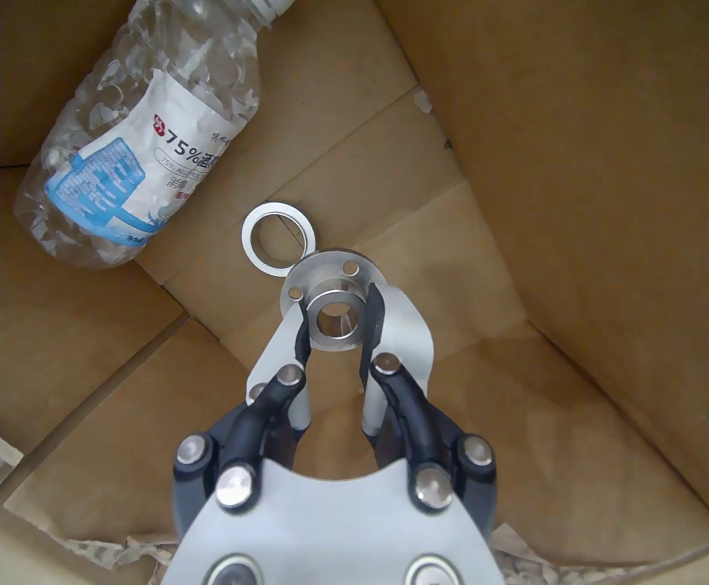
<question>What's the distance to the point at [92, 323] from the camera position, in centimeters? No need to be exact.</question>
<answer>16 centimeters</answer>
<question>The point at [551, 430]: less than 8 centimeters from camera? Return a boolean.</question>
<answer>false</answer>
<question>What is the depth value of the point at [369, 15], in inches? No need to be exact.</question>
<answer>5 inches</answer>
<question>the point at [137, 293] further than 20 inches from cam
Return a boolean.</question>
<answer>false</answer>
